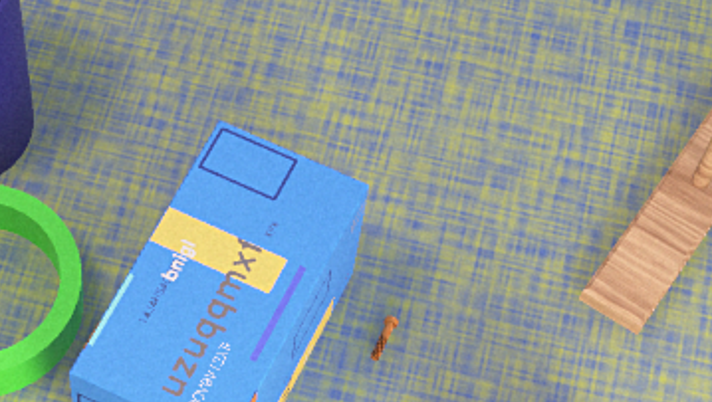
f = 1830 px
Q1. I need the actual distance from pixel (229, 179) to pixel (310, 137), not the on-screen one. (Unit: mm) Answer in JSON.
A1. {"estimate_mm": 114}

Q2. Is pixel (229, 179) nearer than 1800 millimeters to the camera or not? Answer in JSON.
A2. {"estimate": true}

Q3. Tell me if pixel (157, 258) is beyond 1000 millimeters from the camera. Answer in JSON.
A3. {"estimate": false}

